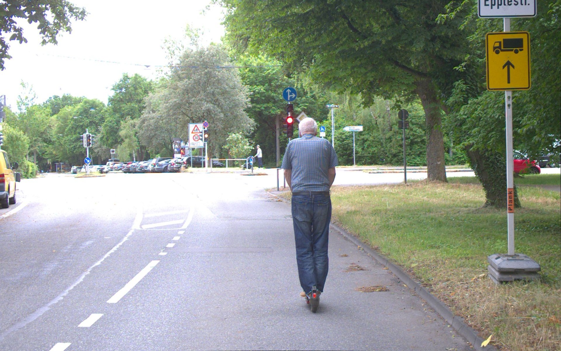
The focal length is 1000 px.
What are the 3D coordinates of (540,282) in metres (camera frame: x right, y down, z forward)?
(2.55, 1.08, 9.76)

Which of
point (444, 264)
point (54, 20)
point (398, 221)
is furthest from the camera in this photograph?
point (54, 20)

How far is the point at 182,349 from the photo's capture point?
797cm

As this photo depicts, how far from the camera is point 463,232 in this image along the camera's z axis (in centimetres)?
1674

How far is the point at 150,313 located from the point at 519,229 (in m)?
8.65

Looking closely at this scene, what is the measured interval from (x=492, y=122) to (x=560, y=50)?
358cm

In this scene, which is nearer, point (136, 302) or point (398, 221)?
point (136, 302)

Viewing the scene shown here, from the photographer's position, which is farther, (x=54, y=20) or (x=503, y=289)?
(x=54, y=20)

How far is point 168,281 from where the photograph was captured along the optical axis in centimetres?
1245

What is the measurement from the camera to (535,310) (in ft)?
27.6

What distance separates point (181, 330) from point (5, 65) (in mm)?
16573

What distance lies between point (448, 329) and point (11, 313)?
13.7 feet

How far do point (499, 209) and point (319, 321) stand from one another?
1138 centimetres

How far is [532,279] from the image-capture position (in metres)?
9.84

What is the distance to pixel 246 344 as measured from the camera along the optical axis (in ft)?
26.7

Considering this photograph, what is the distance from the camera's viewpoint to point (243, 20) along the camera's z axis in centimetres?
3515

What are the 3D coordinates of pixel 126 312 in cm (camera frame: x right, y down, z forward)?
(-149, 137, 981)

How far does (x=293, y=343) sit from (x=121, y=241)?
33.3ft

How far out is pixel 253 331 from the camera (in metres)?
8.90

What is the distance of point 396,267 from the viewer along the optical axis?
1361 cm

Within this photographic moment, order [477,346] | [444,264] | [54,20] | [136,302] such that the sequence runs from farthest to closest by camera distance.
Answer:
[54,20]
[444,264]
[136,302]
[477,346]

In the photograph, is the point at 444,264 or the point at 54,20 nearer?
the point at 444,264

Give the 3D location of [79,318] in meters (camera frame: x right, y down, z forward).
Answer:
(-1.89, 1.38, 9.48)
